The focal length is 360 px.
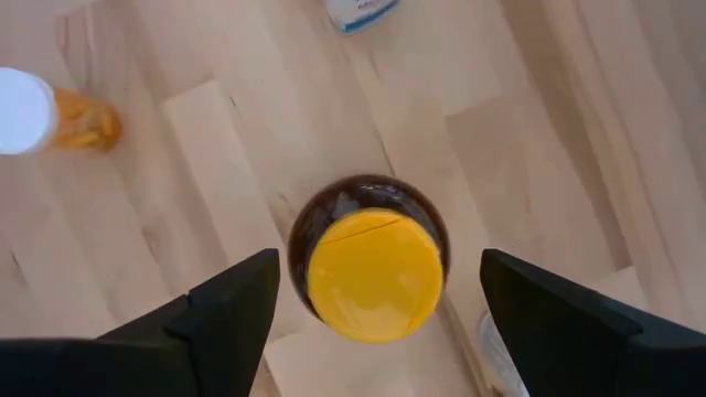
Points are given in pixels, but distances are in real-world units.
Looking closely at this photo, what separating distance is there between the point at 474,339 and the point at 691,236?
17.8cm

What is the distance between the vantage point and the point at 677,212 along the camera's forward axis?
0.863 ft

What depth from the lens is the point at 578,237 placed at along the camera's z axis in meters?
0.263

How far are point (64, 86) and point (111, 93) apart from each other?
0.108 feet

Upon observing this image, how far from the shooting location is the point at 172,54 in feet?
0.814

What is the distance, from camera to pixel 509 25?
9.88 inches

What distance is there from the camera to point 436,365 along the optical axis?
26.7cm

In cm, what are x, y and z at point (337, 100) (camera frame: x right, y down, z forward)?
(-0.9, -7.0, 25.2)

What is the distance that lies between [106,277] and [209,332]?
0.247 meters

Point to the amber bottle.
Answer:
(370, 265)

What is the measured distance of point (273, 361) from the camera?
26.4cm

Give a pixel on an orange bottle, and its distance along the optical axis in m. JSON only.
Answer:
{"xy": [50, 116], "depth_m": 0.187}

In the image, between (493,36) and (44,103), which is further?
(493,36)

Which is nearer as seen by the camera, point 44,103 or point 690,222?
point 44,103

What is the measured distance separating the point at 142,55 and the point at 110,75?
2.6cm

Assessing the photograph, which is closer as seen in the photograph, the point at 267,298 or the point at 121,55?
the point at 267,298

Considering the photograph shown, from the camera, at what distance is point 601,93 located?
0.256 metres

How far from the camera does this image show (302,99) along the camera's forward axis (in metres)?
0.252

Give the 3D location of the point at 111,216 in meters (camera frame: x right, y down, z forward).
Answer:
(-0.170, 0.011, 0.254)
